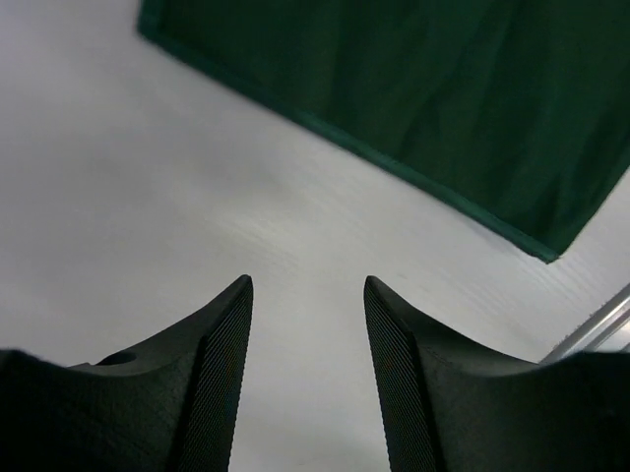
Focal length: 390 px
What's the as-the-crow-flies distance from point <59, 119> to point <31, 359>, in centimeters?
16.0 centimeters
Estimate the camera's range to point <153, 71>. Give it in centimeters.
16.0 centimeters, roughly.
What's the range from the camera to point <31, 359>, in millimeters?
Looks like 38 millimeters.
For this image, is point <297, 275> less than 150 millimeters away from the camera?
no
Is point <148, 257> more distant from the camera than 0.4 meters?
no
